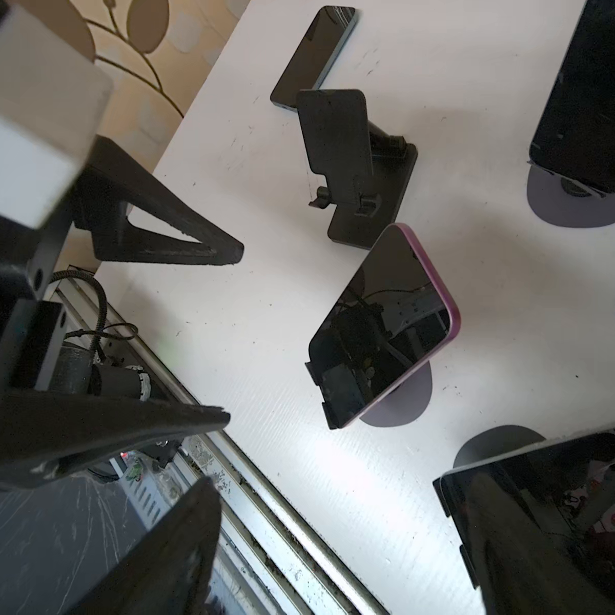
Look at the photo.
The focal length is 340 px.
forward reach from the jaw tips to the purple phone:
112 mm
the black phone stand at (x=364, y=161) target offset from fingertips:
18 mm to the right, then 56 mm up, then 247 mm forward
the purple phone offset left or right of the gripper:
31 mm to the right
